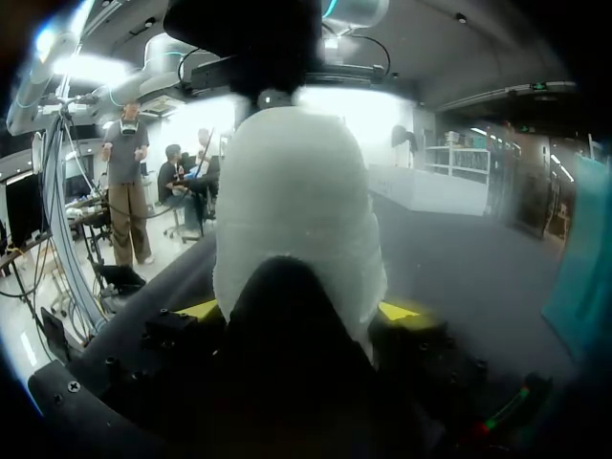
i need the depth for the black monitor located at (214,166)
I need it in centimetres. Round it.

213

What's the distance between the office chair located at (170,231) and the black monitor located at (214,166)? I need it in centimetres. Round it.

115

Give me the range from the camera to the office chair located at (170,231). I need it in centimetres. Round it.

242

